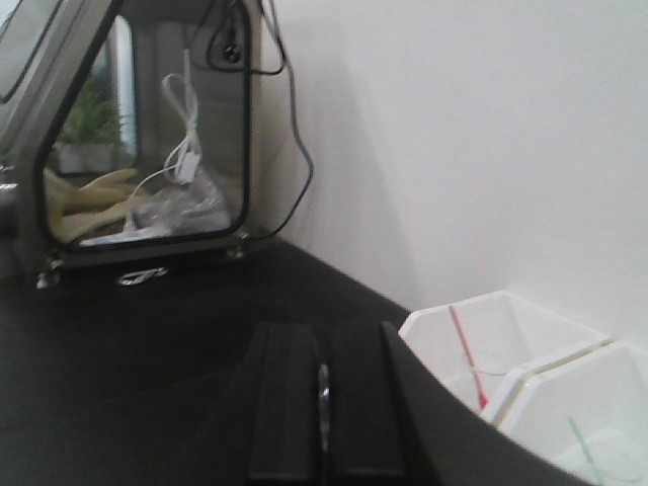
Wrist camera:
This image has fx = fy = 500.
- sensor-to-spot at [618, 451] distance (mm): 556
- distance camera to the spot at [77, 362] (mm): 675
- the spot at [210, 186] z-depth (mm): 975
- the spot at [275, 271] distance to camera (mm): 1079
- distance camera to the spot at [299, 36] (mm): 1078
